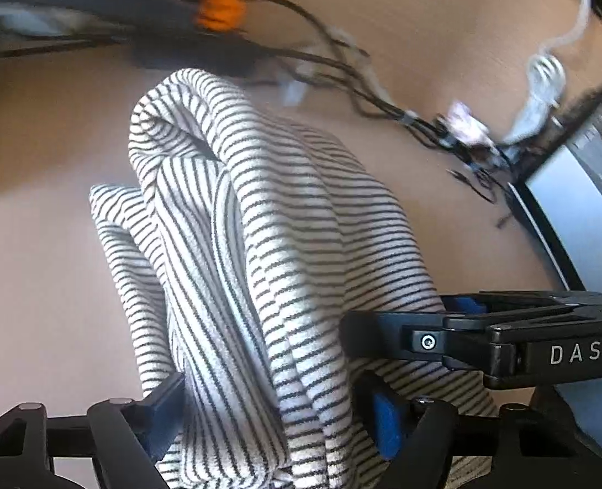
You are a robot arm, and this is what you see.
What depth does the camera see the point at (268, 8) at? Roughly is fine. About 0.36 m.
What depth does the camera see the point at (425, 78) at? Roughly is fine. About 0.46 m.
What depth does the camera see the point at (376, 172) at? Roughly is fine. About 0.38 m.
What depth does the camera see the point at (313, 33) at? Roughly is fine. About 0.40 m.
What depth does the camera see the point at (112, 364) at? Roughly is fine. About 0.16 m.
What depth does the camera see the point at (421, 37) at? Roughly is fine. About 0.42 m.
